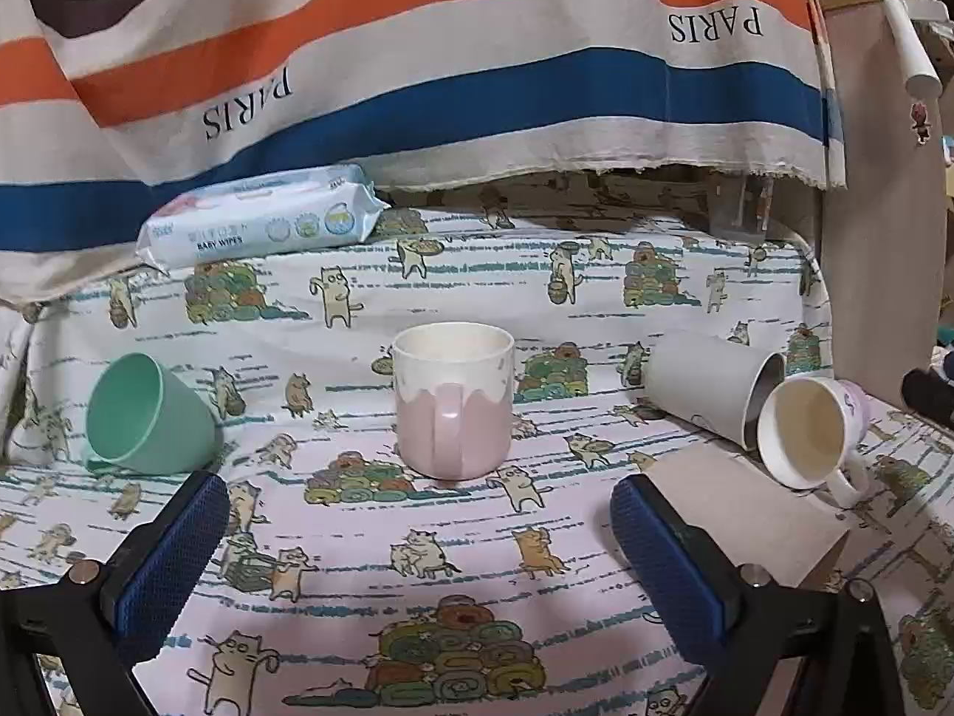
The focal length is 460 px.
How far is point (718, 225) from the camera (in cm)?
42.1
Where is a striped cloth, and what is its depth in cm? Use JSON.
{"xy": [142, 28], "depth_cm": 28.7}
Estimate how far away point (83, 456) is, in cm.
32.7
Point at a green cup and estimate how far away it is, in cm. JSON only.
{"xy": [125, 431], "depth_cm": 31.4}
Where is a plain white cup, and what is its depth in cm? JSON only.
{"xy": [712, 381], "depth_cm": 29.4}
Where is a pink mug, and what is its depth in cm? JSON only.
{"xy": [453, 372], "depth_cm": 27.0}
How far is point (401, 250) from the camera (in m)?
0.364
